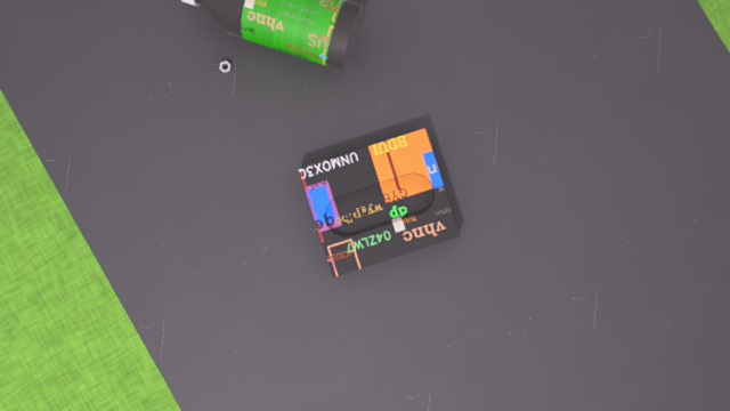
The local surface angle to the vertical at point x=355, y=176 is 90 degrees.
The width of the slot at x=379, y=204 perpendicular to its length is 0.04 meters.
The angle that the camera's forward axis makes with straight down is 2 degrees.
